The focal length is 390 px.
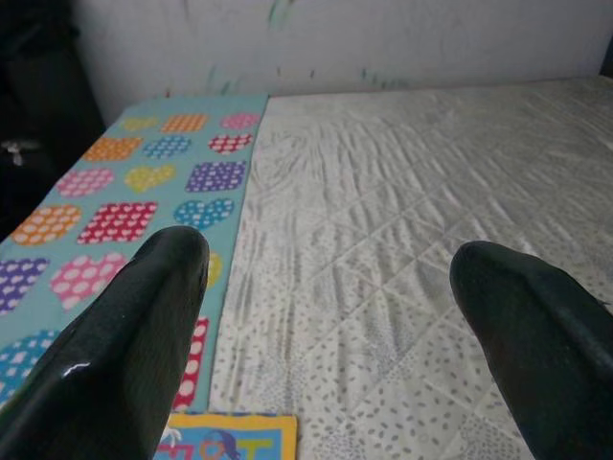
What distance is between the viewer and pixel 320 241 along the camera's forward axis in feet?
2.332

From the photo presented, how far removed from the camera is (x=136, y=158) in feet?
3.376

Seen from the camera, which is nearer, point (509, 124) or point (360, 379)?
point (360, 379)

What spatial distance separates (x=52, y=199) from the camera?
0.892m

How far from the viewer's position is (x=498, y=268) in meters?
0.084

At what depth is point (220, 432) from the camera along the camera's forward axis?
1.448ft

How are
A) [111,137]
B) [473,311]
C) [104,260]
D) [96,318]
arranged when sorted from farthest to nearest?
[111,137] → [104,260] → [473,311] → [96,318]

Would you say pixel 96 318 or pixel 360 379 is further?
pixel 360 379

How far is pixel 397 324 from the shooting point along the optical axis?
549 mm

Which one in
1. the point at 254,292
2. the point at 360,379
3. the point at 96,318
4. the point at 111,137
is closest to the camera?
the point at 96,318

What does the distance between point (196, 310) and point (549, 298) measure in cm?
7.6

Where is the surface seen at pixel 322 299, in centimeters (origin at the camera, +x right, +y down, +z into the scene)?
(2.3, 10.4, 59.6)

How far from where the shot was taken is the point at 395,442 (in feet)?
1.390

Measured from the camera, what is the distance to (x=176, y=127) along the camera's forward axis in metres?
1.178

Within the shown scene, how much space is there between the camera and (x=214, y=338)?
21.74 inches

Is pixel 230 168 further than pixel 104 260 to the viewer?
Yes

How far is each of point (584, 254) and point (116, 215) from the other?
896 millimetres

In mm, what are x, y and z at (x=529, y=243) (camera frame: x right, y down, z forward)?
(387, 20, 672)

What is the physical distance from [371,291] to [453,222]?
0.246m

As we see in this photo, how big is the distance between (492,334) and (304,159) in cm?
91.5

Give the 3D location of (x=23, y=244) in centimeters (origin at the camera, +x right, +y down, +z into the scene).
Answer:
(-56.2, 2.5, 76.9)

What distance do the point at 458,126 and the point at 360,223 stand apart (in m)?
0.556

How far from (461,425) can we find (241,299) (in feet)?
1.132
